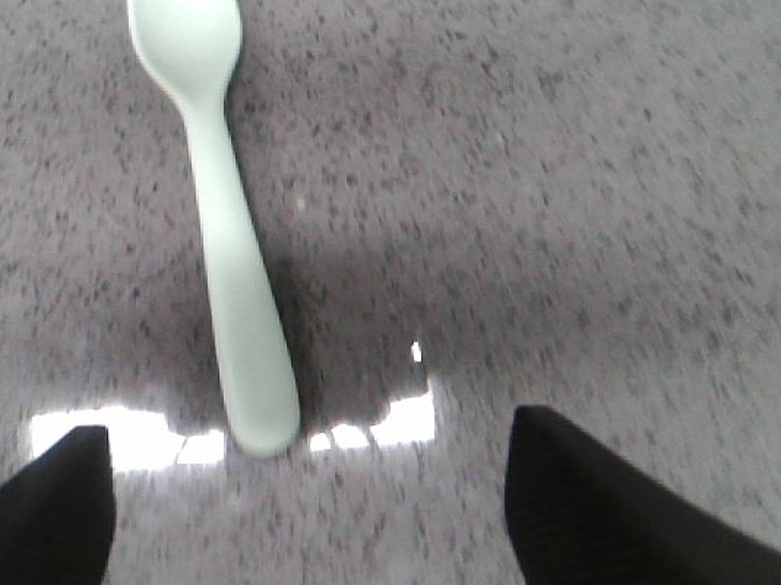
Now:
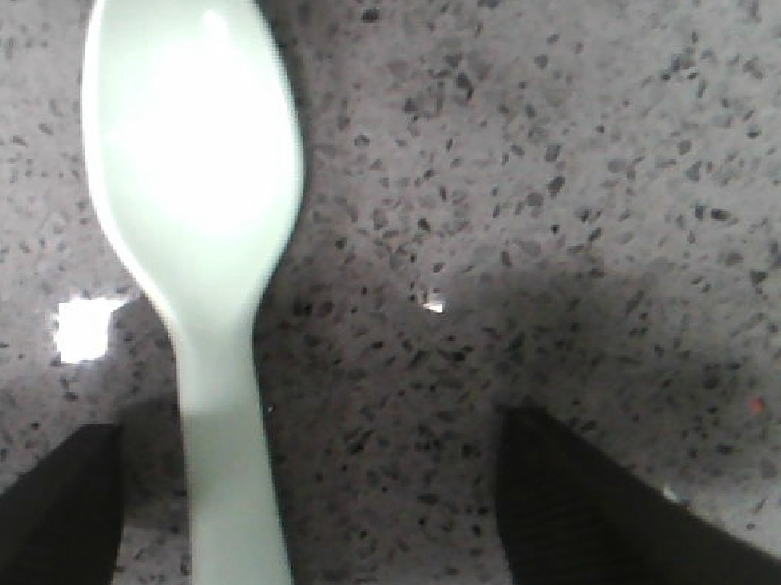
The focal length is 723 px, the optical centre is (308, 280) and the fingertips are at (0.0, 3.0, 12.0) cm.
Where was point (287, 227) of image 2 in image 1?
[236, 45]
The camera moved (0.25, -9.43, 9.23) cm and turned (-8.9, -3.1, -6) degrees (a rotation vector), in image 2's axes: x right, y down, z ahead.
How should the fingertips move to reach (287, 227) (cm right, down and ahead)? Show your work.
Same point in image 1: (236, 45)
Lens distortion: small
With the camera's turn undone = (236, 45) rotated by (8.9, 3.1, 6) degrees = (304, -90)
Shift in y = -90 − 227 = -317 px
Pixels from centre = -90 − 280 = -370 px
Depth = (focal length × move down − pixels from centre × move ahead) ÷ shift = (723 × (-9.43) − (-370) × 9.23) ÷ (-317) = (-6817.89 − (-3415.1)) ÷ (-317) = -3402.79 ÷ (-317) = 10.7 cm
Right of the camera = (x − centre x) × depth ÷ focal length = (287 − 308) × 10.7 ÷ 723 = -0.3 cm
Down from the camera = (y − centre y) × depth ÷ focal length = (227 − 280) × 10.7 ÷ 723 = -0.8 cm
Offset = (right, down, depth) − fingertips = (-0.3, -0.8, 10.7) − (0.0, 3.0, 12.0) = (-0.3, -3.8, -1.3) cm
Between the fingers? no
